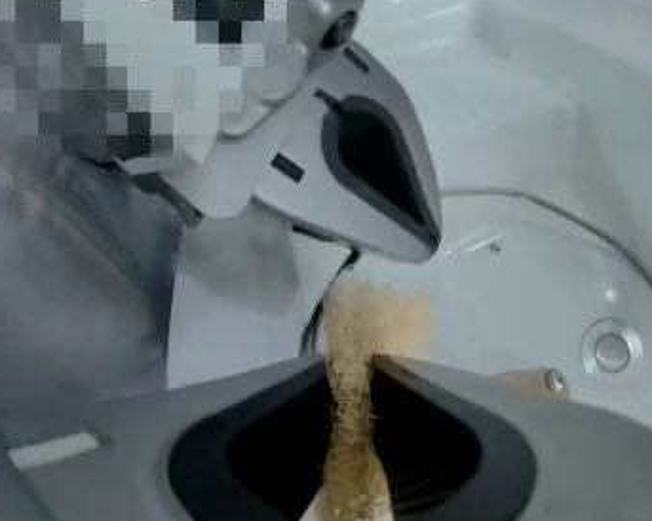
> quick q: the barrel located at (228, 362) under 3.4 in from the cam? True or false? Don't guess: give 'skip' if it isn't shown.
skip
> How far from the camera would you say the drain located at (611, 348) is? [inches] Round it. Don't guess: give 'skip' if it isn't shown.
Estimated at 7 in.
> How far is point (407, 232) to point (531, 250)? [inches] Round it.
About 7 in, straight-line.
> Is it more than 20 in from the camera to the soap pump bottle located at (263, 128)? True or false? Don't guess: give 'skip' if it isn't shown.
skip
